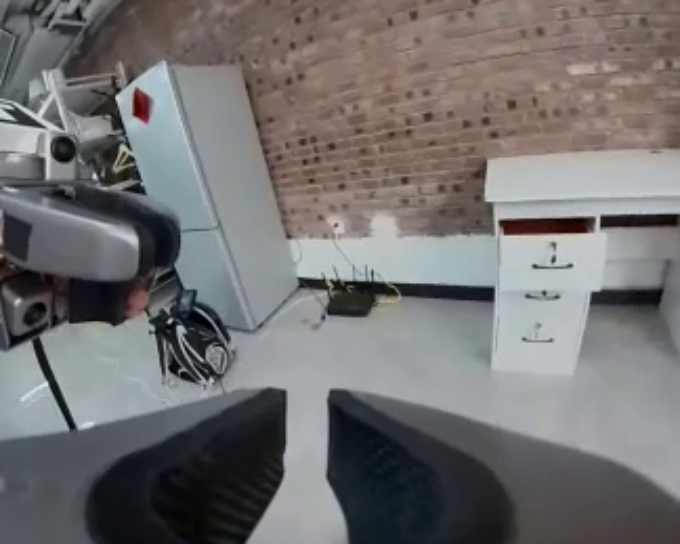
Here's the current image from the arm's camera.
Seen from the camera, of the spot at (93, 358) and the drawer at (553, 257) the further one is the spot at (93, 358).
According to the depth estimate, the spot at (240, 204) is 169 cm from the camera.
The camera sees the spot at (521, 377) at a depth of 124 cm.
